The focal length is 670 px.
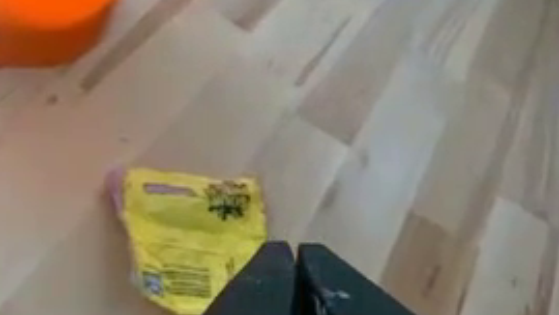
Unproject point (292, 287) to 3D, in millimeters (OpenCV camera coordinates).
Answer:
(2, 17, 87)

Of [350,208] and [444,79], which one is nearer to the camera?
[350,208]

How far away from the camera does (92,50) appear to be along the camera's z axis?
0.370m

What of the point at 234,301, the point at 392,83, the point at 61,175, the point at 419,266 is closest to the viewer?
the point at 234,301

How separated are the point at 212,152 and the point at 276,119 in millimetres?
50

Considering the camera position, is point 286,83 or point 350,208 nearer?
point 350,208

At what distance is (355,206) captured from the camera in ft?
1.188

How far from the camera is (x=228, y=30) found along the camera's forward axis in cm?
42.1

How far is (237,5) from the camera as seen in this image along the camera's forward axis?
17.30 inches

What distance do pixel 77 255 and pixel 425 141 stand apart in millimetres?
223

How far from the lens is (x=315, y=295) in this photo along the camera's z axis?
0.086 meters

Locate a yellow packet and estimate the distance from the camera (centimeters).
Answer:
(193,235), 30.6 centimeters

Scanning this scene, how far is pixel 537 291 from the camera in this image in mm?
366

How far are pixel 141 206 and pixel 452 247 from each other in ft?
0.559

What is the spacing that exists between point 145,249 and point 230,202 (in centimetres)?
5.1

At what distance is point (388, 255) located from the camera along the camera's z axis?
348 mm

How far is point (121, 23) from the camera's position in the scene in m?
0.393

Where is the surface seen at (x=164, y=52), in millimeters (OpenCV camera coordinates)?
(-67, -61, 388)
